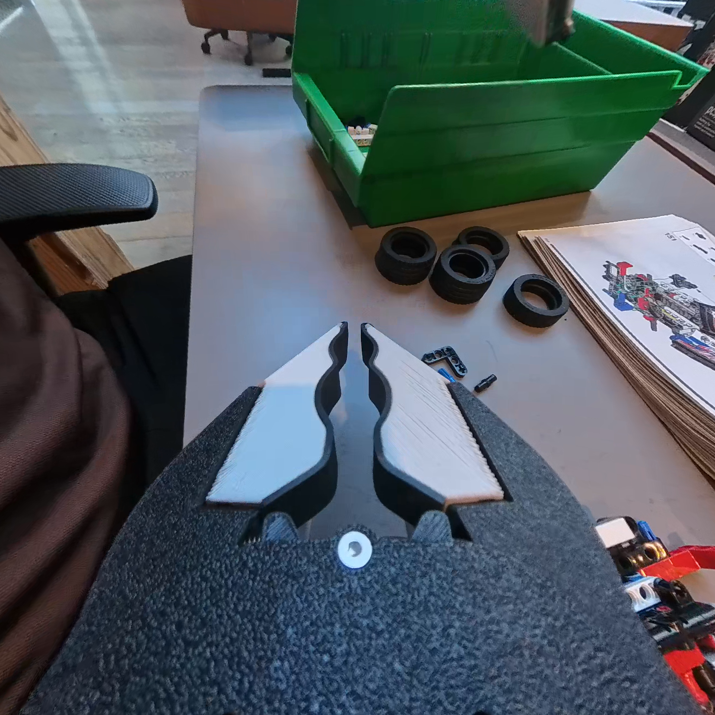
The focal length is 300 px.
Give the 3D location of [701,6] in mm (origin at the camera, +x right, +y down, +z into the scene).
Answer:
(1461, -1489, 1273)

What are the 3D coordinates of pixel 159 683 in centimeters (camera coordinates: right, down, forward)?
(-2.5, 4.1, 3.8)

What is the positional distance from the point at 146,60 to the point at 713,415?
10.822ft

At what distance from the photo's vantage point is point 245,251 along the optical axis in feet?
0.790

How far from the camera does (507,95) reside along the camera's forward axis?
0.200 m

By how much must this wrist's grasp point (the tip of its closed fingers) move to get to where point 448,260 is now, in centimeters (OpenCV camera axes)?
(6.9, -5.8, 7.2)

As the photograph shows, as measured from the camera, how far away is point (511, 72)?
37.5cm

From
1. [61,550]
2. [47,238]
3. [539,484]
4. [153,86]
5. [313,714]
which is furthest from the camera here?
[153,86]

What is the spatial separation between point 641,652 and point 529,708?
22 millimetres

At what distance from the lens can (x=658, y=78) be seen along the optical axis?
0.744 ft

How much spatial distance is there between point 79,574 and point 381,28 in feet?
1.662

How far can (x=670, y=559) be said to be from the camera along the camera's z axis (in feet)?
0.478

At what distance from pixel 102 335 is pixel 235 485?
12.21 inches

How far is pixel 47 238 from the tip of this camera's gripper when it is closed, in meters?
0.764

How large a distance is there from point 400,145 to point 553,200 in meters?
0.207

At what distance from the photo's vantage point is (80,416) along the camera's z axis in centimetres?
18.5

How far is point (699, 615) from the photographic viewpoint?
4.48 inches

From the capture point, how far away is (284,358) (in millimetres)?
194

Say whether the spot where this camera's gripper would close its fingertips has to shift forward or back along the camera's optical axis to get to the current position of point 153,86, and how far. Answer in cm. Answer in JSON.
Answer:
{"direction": "forward", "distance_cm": 174.3}

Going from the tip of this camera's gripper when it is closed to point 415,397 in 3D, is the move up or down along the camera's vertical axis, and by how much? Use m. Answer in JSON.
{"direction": "down", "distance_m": 0.026}

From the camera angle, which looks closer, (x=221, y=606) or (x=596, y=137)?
(x=221, y=606)

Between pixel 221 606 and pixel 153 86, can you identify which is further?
pixel 153 86

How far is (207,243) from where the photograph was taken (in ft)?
0.795

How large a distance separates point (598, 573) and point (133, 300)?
0.379 m

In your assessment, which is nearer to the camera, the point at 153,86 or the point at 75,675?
the point at 75,675

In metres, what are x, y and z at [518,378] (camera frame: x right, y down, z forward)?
(0.108, 0.014, 0.200)

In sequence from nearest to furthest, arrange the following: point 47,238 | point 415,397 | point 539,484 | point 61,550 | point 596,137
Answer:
point 539,484 < point 415,397 < point 61,550 < point 596,137 < point 47,238
